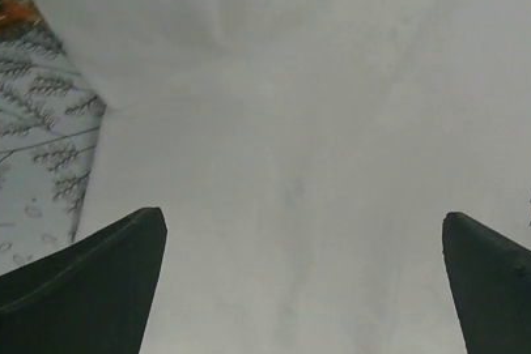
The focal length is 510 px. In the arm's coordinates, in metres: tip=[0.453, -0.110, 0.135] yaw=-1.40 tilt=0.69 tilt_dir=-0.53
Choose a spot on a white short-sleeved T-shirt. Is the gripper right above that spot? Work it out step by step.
White short-sleeved T-shirt: at (509, 64)
Spot straight below the gripper: (193, 122)
Error right in the image ≈ 0.199 m
Error up in the image ≈ 0.012 m
Image right, in the arm's axes = (cos(yaw), sin(yaw)) = (cos(-1.40), sin(-1.40)) = (0.170, -0.985)
Image up, in the arm's axes = (-sin(yaw), cos(yaw)) = (0.985, 0.170)
Move = error right × image right + error up × image up = 0.199 × (0.170, -0.985) + 0.012 × (0.985, 0.170) = (0.046, -0.194) m
Goal = tip + move = (0.453, -0.110) + (0.046, -0.194) = (0.499, -0.304) m
Distance to move = √(0.046² + (-0.194)²) = 0.199 m
Lined up (within 0.02 m)? 0.199 ≥ 0.02, so no
